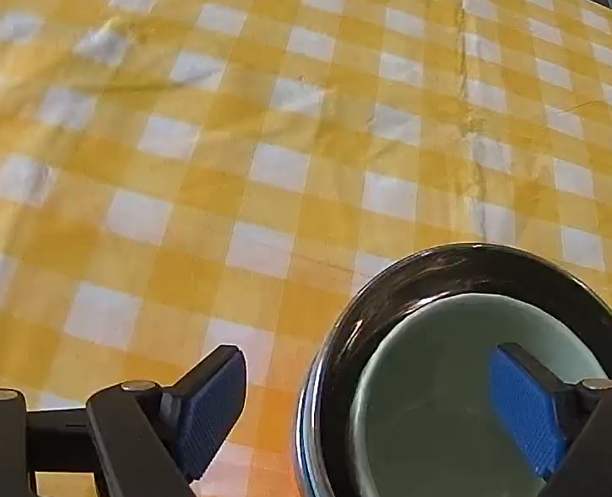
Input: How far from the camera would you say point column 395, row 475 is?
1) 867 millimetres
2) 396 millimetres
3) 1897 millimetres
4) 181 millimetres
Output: 4
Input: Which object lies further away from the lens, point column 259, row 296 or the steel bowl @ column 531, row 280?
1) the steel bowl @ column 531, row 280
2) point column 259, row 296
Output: 2
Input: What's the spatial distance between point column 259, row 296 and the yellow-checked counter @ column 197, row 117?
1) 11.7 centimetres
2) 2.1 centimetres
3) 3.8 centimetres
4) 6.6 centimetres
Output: 1
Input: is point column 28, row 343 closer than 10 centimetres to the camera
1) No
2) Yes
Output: 1
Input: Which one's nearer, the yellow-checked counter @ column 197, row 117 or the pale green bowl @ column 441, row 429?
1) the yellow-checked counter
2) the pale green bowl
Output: 2
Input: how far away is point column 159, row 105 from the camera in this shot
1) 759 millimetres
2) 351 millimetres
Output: 2
